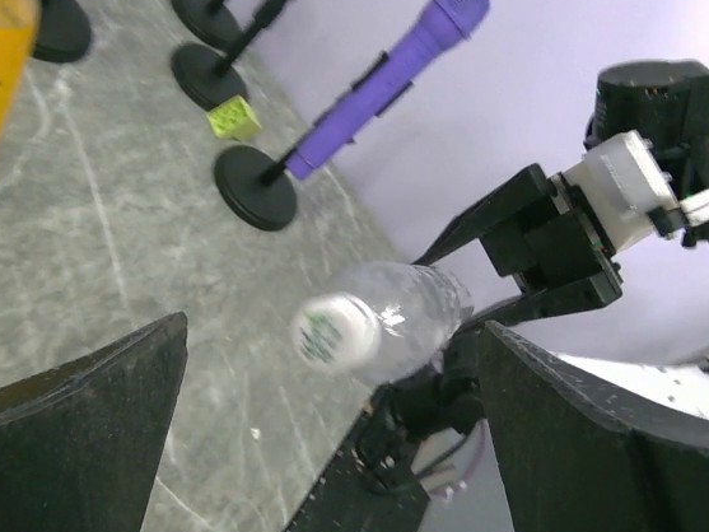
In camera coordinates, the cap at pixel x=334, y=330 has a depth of twenty-one centimetres.
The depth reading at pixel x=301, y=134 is seventy-five centimetres.
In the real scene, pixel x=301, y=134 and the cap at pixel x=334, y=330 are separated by fifty-nine centimetres, point to point.
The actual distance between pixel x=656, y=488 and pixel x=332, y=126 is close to forty-four centimetres.
